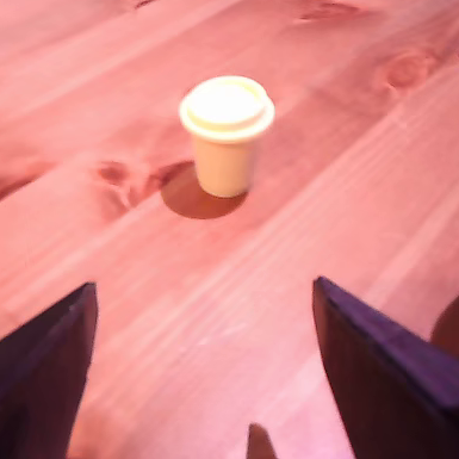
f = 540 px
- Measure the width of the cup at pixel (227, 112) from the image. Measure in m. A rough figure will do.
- about 0.03 metres
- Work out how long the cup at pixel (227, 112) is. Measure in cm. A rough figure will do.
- about 5 centimetres
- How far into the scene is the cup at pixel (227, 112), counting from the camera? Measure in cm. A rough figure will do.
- about 20 centimetres
